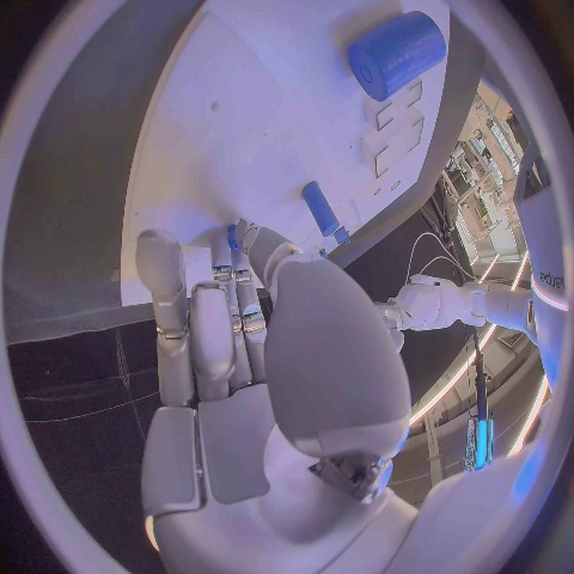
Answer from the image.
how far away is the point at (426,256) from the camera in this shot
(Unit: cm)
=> 58.1 centimeters.
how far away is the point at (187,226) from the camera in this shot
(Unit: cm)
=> 11.3 centimeters.
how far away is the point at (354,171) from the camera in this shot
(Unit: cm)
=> 15.5 centimeters.
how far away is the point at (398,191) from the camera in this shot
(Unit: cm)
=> 26.1 centimeters.
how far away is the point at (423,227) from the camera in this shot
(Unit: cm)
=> 57.0 centimeters.
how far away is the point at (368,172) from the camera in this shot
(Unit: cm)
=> 16.6 centimeters.
